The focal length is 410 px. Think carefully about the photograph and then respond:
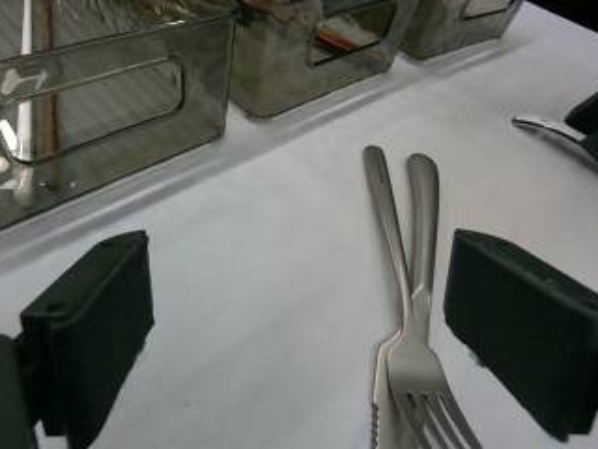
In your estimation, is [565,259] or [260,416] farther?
[565,259]

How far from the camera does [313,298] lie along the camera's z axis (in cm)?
18.8

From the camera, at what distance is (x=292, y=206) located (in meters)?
0.222

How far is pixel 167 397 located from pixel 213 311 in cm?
3.9

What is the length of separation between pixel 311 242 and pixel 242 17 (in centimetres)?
12.9

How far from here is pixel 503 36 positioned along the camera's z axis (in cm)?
43.5

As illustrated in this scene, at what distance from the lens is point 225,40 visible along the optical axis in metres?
0.194

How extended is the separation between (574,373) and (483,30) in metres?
0.401

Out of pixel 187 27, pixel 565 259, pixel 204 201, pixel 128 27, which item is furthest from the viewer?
pixel 128 27

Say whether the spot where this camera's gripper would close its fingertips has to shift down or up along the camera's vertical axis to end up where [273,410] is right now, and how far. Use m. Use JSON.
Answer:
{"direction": "down", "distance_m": 0.063}

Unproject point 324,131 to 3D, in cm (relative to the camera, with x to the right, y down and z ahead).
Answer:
(1.6, -6.1, 27.0)

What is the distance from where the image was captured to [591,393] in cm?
6.8

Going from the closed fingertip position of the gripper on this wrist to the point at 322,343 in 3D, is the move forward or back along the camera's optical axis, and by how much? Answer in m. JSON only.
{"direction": "forward", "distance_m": 0.061}

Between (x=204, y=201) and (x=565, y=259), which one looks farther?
(x=565, y=259)

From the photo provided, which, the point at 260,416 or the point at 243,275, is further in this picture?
the point at 243,275

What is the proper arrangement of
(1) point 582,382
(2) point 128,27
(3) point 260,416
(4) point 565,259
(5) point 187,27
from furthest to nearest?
1. (2) point 128,27
2. (4) point 565,259
3. (5) point 187,27
4. (3) point 260,416
5. (1) point 582,382

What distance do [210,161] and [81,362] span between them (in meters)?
0.179

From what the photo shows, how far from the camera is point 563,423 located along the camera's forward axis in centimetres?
7.1

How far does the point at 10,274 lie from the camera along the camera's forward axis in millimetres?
163

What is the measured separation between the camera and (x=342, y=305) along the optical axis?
0.189 metres

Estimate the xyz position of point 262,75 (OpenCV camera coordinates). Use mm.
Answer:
(-22, -87, 236)

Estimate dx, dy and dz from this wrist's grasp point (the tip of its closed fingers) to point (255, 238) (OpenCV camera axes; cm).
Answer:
(-2.3, -0.1, 8.9)

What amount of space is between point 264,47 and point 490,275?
18.5cm

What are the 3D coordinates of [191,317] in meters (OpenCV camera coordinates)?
(-0.046, 0.039, 0.169)

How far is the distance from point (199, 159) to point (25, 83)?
3.94 inches

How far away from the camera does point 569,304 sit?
0.224 feet

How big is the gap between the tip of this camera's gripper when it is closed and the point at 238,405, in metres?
0.075
